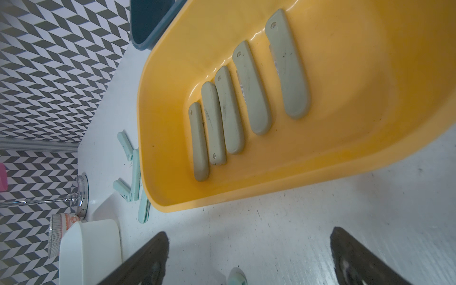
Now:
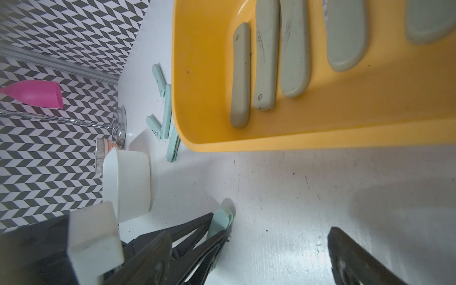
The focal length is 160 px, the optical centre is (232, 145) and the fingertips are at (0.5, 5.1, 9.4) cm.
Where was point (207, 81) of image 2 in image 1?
[170, 147]
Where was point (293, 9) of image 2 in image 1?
[225, 96]
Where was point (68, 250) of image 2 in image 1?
out of view
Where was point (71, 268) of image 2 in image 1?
out of view
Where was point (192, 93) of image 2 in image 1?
[157, 160]
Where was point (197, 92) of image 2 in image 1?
[161, 159]
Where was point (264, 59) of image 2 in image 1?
[212, 128]
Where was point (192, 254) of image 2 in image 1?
out of view
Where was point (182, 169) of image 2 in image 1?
[156, 228]
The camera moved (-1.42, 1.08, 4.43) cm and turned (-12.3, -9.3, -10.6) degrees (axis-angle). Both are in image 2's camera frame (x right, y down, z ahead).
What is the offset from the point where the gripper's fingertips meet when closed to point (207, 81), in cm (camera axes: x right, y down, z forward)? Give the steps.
Match in image 1: (170, 147)
Lens distortion: small, but non-square pixels can throw off triangulation
Depth ≈ 17.9 cm
Right of the camera ≈ -2.9 cm
Down from the camera ≈ -6.8 cm
Offset = (right, down, depth) - fingertips = (-2.9, -6.8, 17.9) - (0.5, 5.1, 9.4) = (-3.4, -11.9, 8.5) cm
Between the fingers? no
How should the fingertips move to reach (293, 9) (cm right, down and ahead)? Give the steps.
Match in image 1: (225, 96)
Lens distortion: small
With the camera's turn undone = (225, 96) rotated by (12.3, 9.3, 10.6) degrees = (265, 56)
Shift in y = 56 - 9 = 47 px
Pixels from centre = 56 - 145 = -89 px
Depth = (focal length × move down - pixels from centre × move ahead) / shift = (160 × 1.08 - (-89) × 4.43) / 47 = (172.8 - (-394.27)) / 47 = 567.07 / 47 = 12.1 cm
Right of the camera ≈ 4.6 cm
Down from the camera ≈ -9.7 cm
Offset = (right, down, depth) - fingertips = (4.6, -9.7, 12.1) - (0.5, 5.1, 9.4) = (4.1, -14.8, 2.7) cm
Between the fingers? no
